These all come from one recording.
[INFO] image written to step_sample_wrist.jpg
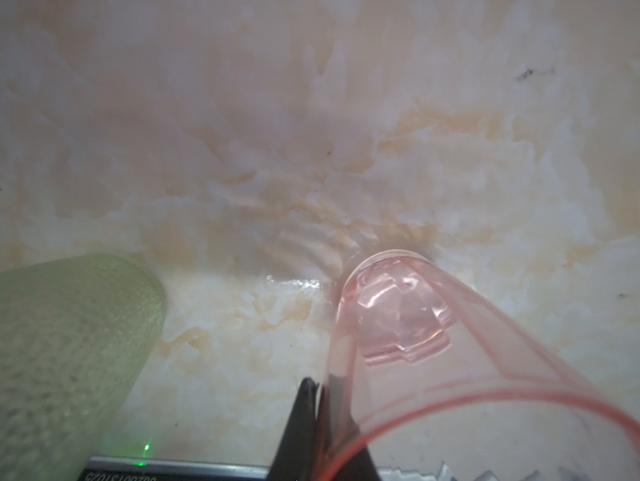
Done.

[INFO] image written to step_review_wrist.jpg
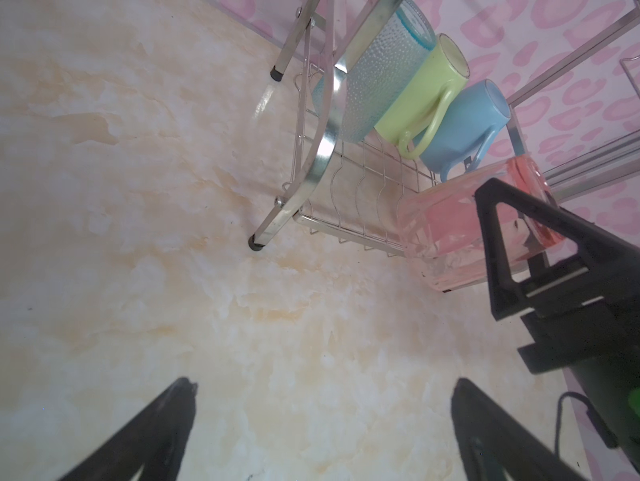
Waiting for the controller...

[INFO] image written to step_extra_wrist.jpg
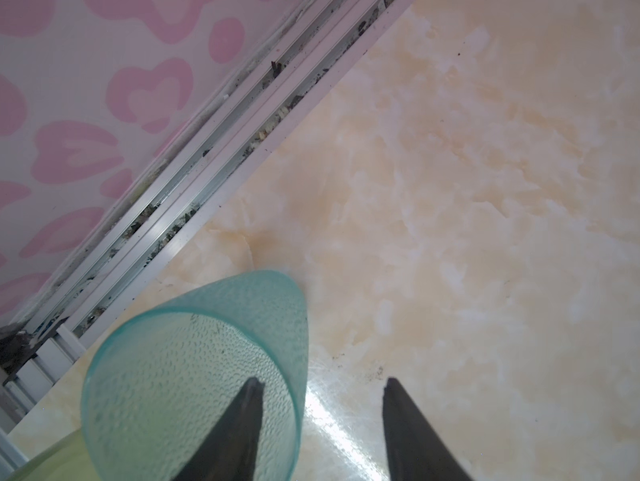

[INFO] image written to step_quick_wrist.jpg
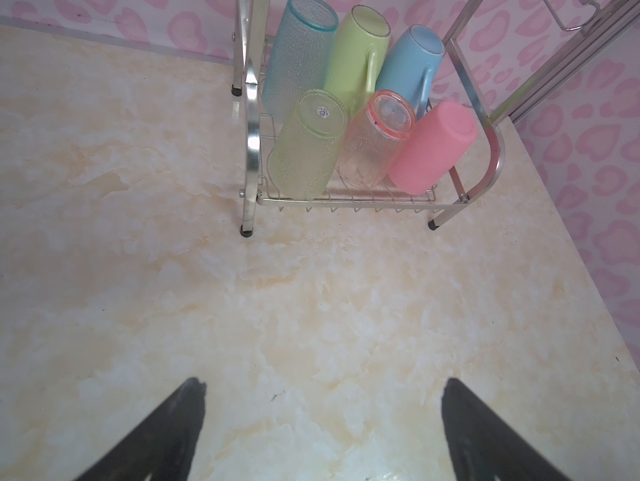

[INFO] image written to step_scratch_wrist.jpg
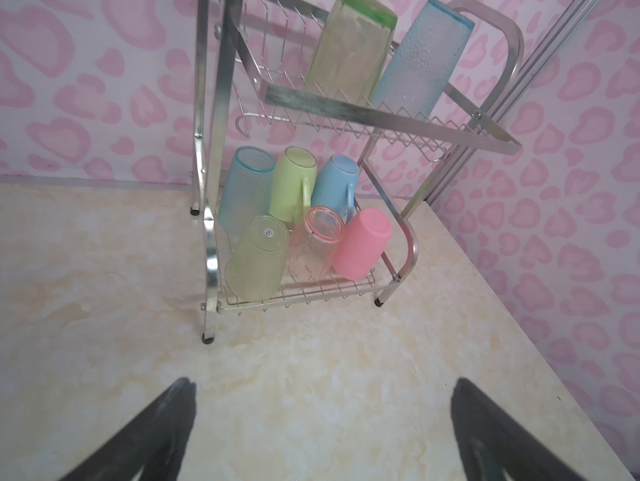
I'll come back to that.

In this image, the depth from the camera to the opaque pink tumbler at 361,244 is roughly 16 inches.
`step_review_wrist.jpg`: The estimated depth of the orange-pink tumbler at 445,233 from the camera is 8 inches.
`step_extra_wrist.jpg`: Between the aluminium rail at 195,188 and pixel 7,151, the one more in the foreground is pixel 7,151.
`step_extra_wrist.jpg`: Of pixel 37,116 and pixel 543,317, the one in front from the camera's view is pixel 37,116.
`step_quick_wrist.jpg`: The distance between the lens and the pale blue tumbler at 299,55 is 12 inches.
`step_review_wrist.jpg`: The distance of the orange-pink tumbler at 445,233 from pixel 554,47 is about 18 inches.
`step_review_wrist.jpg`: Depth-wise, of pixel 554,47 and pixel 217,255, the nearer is pixel 217,255.
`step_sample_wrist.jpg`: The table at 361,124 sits 5 inches from the camera.
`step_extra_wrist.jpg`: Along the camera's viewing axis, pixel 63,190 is 8 inches out.
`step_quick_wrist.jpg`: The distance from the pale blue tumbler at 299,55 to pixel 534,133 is 28 inches.
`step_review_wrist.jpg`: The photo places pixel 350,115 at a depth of 11 inches.
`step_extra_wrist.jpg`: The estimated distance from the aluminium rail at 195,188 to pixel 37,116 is 4 inches.
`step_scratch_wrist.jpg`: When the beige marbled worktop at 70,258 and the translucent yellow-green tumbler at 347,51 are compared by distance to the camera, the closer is the translucent yellow-green tumbler.
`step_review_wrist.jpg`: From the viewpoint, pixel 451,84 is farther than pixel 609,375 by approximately 6 inches.
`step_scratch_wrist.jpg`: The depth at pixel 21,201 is 15 inches.
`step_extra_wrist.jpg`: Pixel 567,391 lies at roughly 8 inches from the camera.
